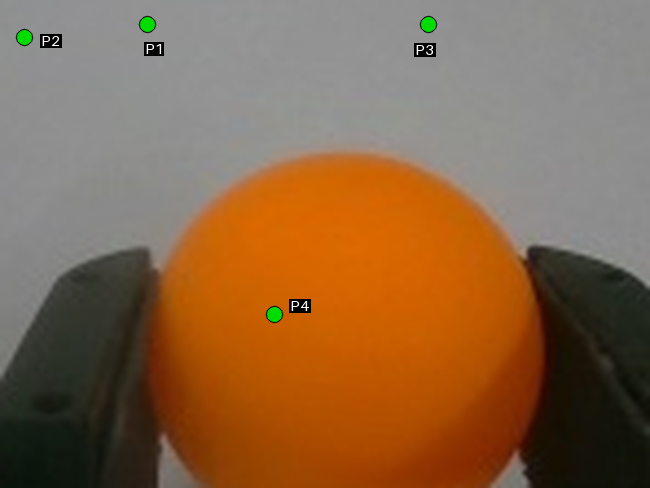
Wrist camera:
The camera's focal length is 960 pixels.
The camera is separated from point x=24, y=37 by 18 centimeters.
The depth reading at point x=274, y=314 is 7 centimeters.
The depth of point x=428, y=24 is 20 centimeters.
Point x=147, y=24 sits 18 centimeters from the camera.
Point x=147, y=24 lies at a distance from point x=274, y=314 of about 13 centimeters.
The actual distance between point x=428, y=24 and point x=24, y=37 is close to 8 centimeters.
